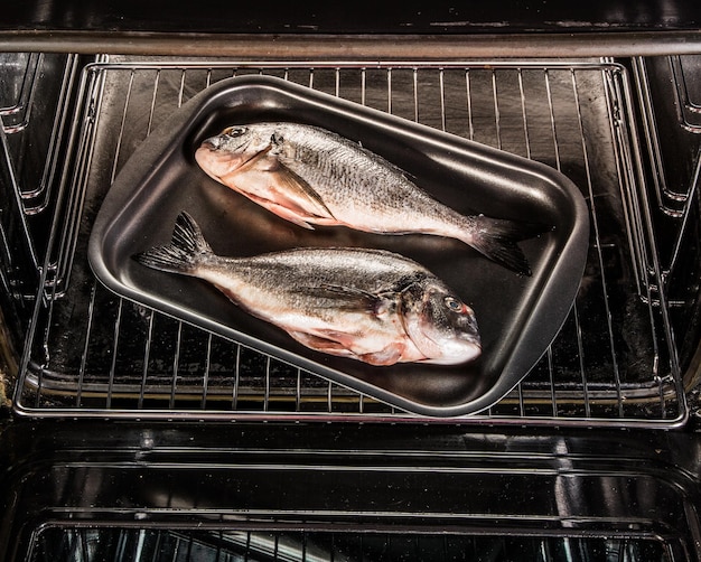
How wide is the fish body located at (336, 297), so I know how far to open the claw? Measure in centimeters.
7.6 cm

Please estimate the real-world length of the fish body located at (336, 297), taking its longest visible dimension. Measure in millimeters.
256 mm

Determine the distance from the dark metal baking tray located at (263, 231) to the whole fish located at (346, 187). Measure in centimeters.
7.3 cm

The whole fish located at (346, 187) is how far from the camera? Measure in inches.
39.4 in

